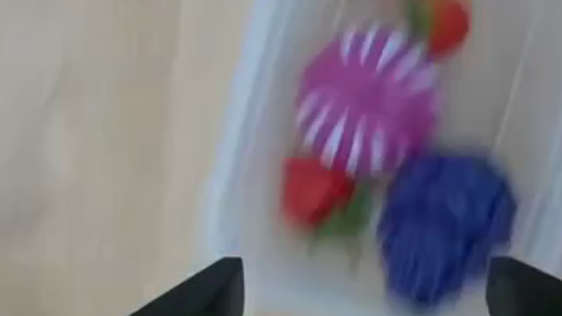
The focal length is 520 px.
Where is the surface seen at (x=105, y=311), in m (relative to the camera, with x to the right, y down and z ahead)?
(-0.082, 0.073, 0.247)

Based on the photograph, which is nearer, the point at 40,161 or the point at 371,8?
the point at 371,8

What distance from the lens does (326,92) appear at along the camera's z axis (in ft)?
0.622

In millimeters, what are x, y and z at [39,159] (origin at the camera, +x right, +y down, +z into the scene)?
(-114, 1, 256)

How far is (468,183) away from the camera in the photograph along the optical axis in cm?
17.0

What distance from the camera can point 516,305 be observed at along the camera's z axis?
0.089m

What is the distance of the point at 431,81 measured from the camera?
0.185 m

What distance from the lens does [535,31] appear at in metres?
0.211

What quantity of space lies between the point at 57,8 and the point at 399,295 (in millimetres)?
203

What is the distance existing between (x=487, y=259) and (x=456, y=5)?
9.9 cm

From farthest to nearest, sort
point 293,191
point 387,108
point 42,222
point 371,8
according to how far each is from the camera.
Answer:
point 42,222
point 371,8
point 293,191
point 387,108

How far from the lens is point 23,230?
257mm

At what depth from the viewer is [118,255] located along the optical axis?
246mm

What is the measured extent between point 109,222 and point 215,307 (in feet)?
0.580

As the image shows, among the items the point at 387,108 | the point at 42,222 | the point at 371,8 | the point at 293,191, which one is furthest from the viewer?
the point at 42,222

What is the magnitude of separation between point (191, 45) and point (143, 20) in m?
0.026

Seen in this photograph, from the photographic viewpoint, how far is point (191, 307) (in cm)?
8.0

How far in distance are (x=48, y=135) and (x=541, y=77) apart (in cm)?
22.3

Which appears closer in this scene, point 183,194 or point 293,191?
point 293,191

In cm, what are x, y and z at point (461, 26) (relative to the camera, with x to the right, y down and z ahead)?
(7.1, -5.2, 20.3)

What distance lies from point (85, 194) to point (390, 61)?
155mm

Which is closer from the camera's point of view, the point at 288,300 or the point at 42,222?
the point at 288,300

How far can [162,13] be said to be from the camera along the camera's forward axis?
0.803 ft
